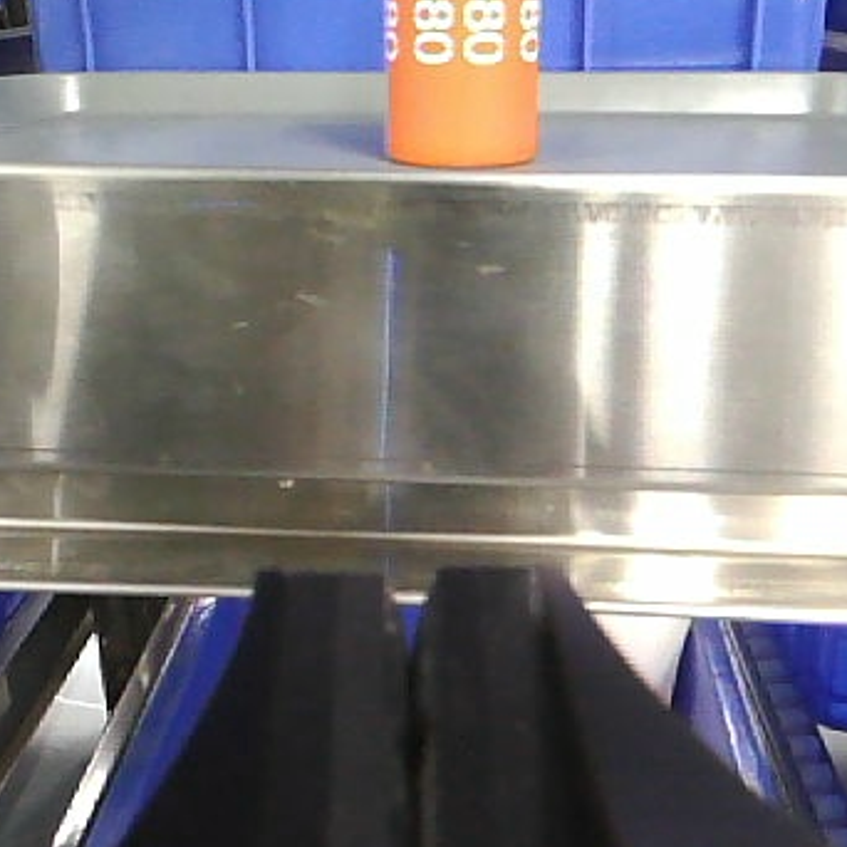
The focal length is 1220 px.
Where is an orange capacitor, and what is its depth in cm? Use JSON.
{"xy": [464, 13], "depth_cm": 33.9}
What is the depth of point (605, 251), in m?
0.249
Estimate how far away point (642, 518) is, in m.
0.270
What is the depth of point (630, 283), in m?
0.250
